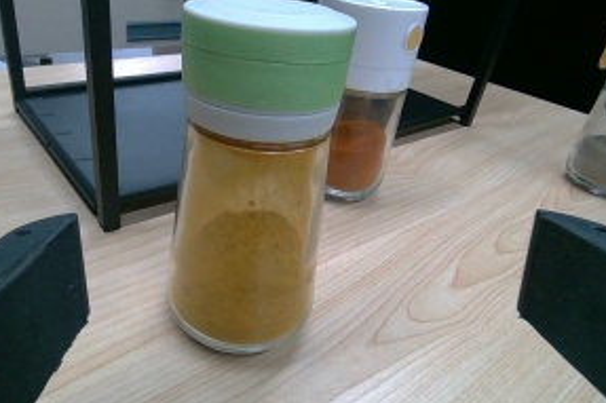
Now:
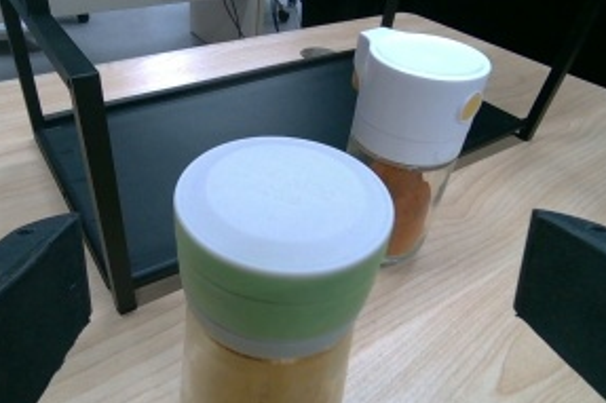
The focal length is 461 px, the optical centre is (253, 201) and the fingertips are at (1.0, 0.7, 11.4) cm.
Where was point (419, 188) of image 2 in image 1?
[375, 132]
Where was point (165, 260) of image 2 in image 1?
[149, 188]
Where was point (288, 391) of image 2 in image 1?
[275, 186]
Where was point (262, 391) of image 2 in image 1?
[252, 185]
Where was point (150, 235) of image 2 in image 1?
[134, 172]
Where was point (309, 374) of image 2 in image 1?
[295, 167]
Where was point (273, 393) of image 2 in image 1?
[261, 188]
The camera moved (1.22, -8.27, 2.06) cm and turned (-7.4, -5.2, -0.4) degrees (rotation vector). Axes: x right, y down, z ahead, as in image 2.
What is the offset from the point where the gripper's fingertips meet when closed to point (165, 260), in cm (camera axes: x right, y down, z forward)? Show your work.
In image 1: (149, 188)
Lens distortion: small
Without the rotation = (149, 188) rotated by (7.4, 5.2, 0.4) degrees = (192, 128)
Parallax in y = 128 - 260 = -132 px
Pixels from centre = 128 - 201 = -73 px
Depth = (focal length × move down - pixels from centre × move ahead) / parallax = (461 × (-8.27) - (-73) × 2.06) / (-132) = (-3812.47 - (-150.38)) / (-132) = -3662.09 / (-132) = 27.7 cm
Right of the camera = (x - centre x) × depth / focal length = (165 - 253) × 27.7 / 461 = -5.3 cm
Down from the camera = (y - centre y) × depth / focal length = (260 - 201) × 27.7 / 461 = 3.5 cm
From the fingertips = (right, down, depth) - fingertips = (-5.3, 3.5, 27.7) - (1.0, 0.7, 11.4) = (-6.3, 2.8, 16.3) cm
If I closed now, would that point be between the fingertips? no
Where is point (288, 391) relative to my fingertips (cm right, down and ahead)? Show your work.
In image 1: (275, 186)
Lens distortion: small
Without the rotation = (275, 186) rotated by (7.4, 5.2, 0.4) degrees = (318, 126)
Parallax in y = 126 - 391 = -265 px
Pixels from centre = 126 - 201 = -75 px
Depth = (focal length × move down - pixels from centre × move ahead) / parallax = (461 × (-8.27) - (-75) × 2.06) / (-265) = (-3812.47 - (-154.5)) / (-265) = -3657.97 / (-265) = 13.8 cm
Right of the camera = (x - centre x) × depth / focal length = (288 - 253) × 13.8 / 461 = 1.0 cm
Down from the camera = (y - centre y) × depth / focal length = (391 - 201) × 13.8 / 461 = 5.7 cm
From the fingertips = (right, down, depth) - fingertips = (1.0, 5.7, 13.8) - (1.0, 0.7, 11.4) = (0.0, 5.0, 2.4) cm
If I closed now, would that point be between the fingertips? no
